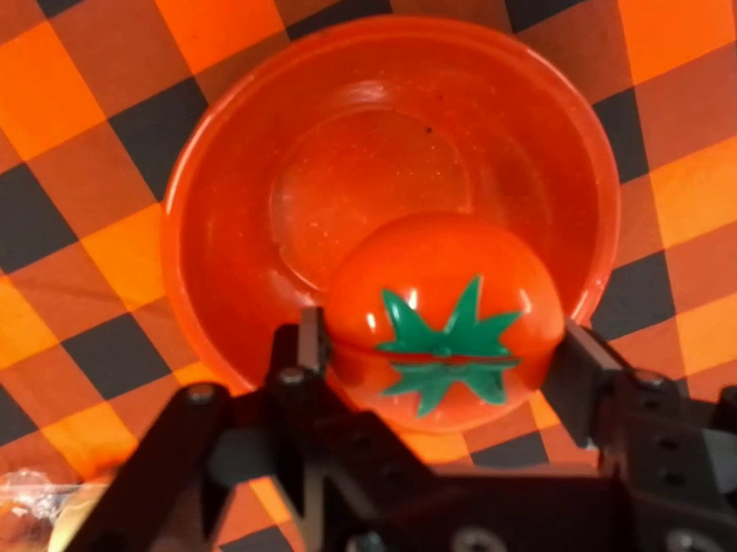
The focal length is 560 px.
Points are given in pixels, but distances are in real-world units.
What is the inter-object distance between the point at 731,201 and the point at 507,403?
18.0 cm

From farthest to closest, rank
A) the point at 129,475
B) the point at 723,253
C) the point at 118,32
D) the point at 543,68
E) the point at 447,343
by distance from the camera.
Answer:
the point at 723,253 → the point at 118,32 → the point at 543,68 → the point at 447,343 → the point at 129,475

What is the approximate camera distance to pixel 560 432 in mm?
314

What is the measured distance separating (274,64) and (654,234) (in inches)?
7.49

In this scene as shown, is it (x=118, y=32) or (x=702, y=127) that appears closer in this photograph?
(x=118, y=32)

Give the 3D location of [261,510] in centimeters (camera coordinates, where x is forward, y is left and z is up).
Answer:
(32.6, 6.3, -13.8)

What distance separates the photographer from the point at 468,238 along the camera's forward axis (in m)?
0.142

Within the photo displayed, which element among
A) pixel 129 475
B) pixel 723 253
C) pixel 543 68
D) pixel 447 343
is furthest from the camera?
pixel 723 253

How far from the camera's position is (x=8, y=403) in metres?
0.276

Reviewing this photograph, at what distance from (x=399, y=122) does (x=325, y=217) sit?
5.1cm

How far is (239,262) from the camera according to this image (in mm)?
234

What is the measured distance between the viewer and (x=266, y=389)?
0.120m

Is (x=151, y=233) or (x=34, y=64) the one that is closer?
(x=34, y=64)

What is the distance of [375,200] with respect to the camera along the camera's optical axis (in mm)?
246

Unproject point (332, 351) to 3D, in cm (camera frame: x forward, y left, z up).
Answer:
(15.0, 1.0, -2.0)

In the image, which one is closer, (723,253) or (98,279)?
(98,279)

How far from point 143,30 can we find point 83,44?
2.4 centimetres

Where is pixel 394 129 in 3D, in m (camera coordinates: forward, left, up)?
(0.233, -0.010, 0.060)

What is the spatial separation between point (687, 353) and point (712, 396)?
3.4 cm

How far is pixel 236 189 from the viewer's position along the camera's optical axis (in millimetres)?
219

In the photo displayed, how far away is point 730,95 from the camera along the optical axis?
241 mm

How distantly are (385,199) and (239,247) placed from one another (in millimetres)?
66

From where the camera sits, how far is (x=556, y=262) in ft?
0.727
